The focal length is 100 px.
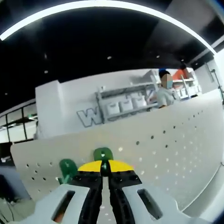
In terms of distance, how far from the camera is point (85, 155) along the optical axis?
0.119 metres

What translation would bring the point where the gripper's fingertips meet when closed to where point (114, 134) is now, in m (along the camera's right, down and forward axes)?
(0.017, -0.023, 0.007)

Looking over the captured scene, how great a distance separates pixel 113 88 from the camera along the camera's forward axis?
2.211m

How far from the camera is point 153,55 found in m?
2.444

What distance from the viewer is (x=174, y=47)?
2.135m

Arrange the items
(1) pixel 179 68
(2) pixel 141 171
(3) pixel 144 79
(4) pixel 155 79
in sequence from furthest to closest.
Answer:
(1) pixel 179 68, (3) pixel 144 79, (4) pixel 155 79, (2) pixel 141 171

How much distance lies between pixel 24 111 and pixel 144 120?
4046mm

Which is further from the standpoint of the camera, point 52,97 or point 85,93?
point 85,93

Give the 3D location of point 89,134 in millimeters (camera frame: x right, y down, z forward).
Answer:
(-29, 29, 124)

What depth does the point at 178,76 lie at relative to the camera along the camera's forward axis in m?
3.372

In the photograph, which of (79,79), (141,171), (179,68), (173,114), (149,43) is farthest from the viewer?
(179,68)

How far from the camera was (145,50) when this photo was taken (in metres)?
2.201

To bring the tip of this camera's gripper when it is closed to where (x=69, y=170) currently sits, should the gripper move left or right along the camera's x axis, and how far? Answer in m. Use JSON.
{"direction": "left", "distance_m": 0.042}

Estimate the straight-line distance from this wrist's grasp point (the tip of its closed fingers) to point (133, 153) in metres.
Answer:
0.047

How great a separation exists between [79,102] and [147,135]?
102.65 inches

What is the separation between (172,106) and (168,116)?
2.2cm

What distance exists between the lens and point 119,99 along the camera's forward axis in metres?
2.765

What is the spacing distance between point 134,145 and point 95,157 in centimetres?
5.7

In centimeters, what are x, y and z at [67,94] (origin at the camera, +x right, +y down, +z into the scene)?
(-124.2, -50.7, 252.5)

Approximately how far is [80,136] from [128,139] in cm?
6.4

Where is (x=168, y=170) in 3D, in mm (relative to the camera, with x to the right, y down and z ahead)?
(106, 105, 137)

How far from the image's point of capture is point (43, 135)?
6.378 ft

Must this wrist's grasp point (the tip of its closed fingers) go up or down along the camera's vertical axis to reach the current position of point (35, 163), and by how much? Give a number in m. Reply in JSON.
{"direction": "down", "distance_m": 0.027}

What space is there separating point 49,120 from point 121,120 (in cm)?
252.2

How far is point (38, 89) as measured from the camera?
7.063 ft

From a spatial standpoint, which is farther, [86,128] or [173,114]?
[86,128]

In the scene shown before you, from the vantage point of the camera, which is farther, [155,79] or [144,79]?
[144,79]
